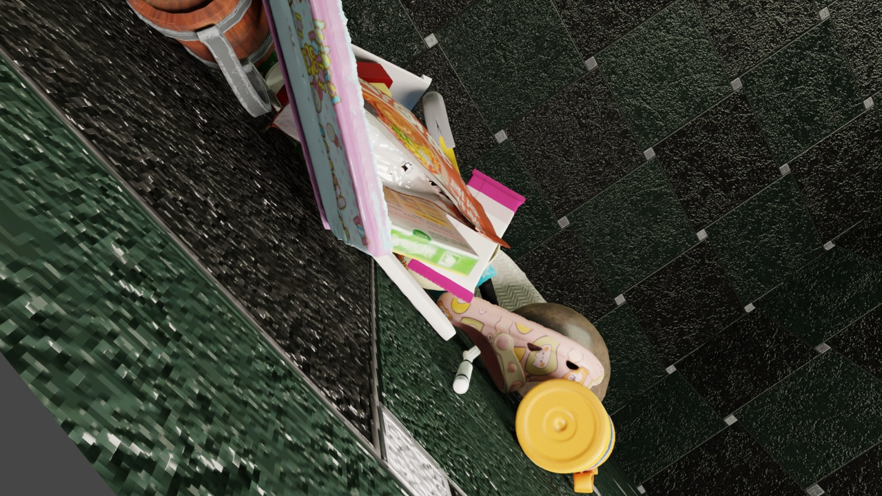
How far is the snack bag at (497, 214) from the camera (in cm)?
65.9
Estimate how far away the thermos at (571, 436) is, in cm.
61.8
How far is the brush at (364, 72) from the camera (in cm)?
72.3
